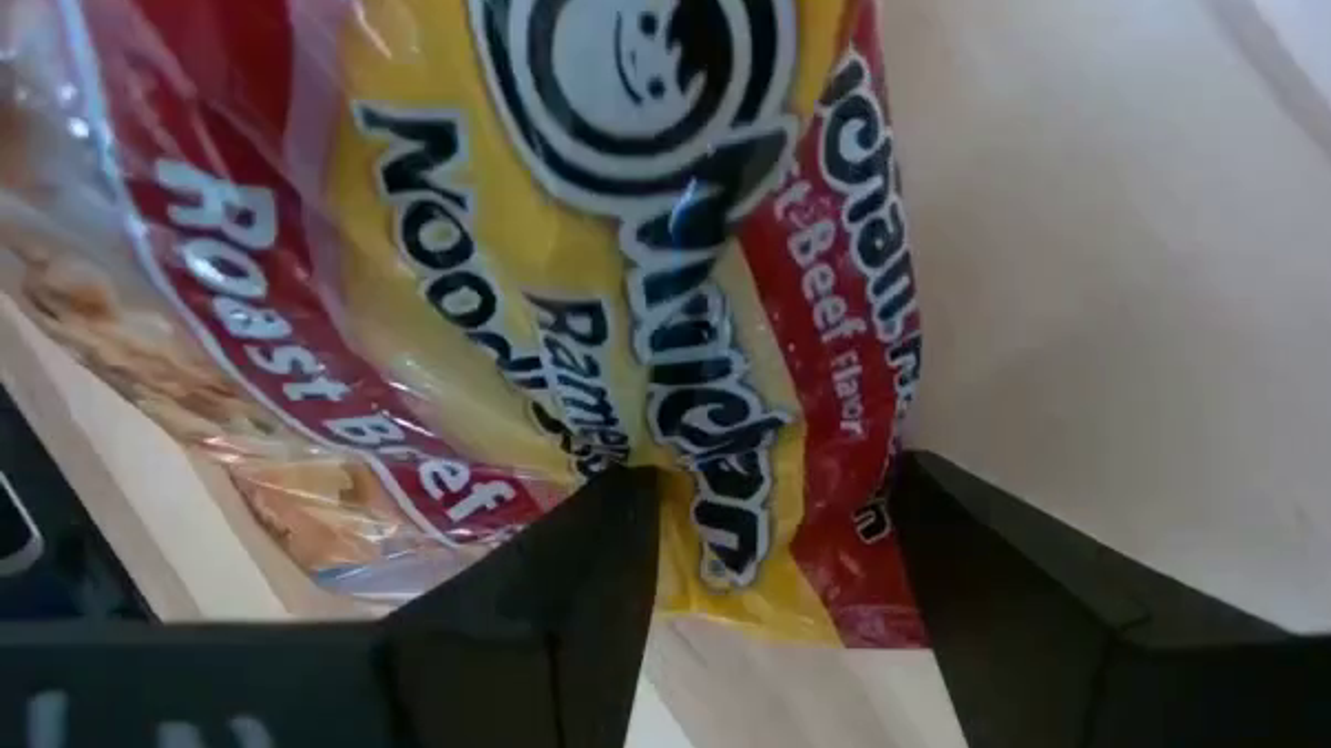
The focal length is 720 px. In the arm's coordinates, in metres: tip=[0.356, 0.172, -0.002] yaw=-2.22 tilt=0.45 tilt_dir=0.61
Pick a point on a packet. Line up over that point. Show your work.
Packet: pixel (454, 224)
Going straight down, the gripper lands at: (786, 482)
Error right in the picture ≈ -0.020 m
Error up in the picture ≈ 0.040 m
Picture right, in the arm's axes = (cos(yaw), sin(yaw)) = (cos(-2.22), sin(-2.22)) = (-0.605, -0.797)
Picture up, in the arm's axes = (-sin(yaw), cos(yaw)) = (0.797, -0.605)
Move = error right * picture right + error up * picture up = -0.020 * (-0.605, -0.797) + 0.040 * (0.797, -0.605) = (0.044, -0.008) m
New position = tip + move = (0.356, 0.172) + (0.044, -0.008) = (0.400, 0.164) m
Length of the move = sqrt(0.044^2 + (-0.008)^2) = 0.045 m
Lined up to begin with (within 0.02 m)? 0.045 >= 0.02, so no
